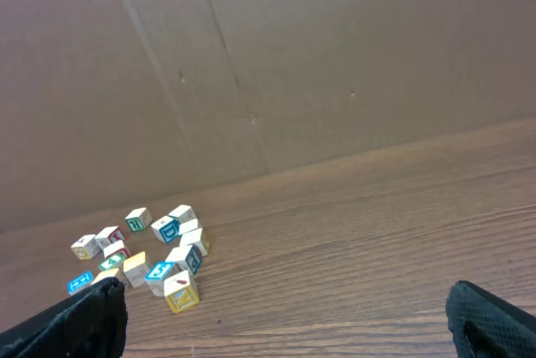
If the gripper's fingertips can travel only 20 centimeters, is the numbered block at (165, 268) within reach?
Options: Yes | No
No
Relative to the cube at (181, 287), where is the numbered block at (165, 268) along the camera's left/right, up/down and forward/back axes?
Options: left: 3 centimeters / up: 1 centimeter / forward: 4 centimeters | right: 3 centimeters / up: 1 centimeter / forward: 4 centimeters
left: 3 centimeters / up: 1 centimeter / forward: 4 centimeters
